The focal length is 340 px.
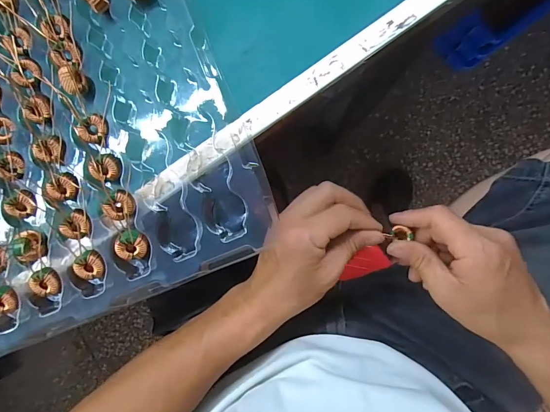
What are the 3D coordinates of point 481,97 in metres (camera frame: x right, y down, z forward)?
(0.551, -0.293, 0.914)

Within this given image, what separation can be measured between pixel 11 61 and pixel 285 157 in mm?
708

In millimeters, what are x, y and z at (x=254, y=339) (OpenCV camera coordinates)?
(-18, 113, 296)

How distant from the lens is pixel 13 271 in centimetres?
25.0

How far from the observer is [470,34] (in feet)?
2.49

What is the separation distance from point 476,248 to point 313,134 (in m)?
0.70

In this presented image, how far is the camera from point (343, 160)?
0.95m

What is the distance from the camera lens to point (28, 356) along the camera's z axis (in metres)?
1.06

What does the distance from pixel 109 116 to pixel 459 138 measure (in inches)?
36.51

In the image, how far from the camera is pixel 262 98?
25.0 centimetres

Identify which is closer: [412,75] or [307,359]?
[307,359]

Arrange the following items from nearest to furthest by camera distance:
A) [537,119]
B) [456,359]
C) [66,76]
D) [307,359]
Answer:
[66,76], [307,359], [456,359], [537,119]

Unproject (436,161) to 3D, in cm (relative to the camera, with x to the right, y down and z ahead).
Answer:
(43.5, -12.3, 92.7)

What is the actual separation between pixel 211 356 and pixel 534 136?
3.278 ft

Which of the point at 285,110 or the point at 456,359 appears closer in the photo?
the point at 285,110

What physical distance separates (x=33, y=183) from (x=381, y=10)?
29.8 centimetres

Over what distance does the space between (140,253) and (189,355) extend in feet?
0.34

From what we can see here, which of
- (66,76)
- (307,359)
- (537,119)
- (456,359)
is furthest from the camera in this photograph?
(537,119)

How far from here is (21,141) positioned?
0.25m

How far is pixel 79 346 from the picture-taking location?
3.409 ft

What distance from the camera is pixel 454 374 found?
13.88 inches

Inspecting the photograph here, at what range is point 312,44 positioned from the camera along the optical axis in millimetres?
255

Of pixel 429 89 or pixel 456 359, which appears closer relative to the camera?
pixel 456 359
